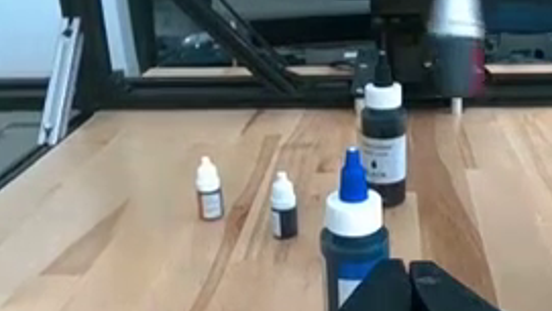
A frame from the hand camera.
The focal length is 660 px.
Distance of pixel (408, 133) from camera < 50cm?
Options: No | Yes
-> No
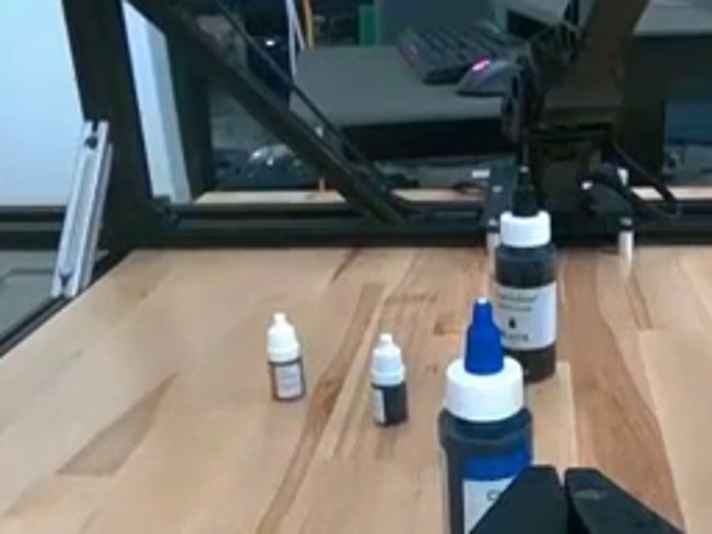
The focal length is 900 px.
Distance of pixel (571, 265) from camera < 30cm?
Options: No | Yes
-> No
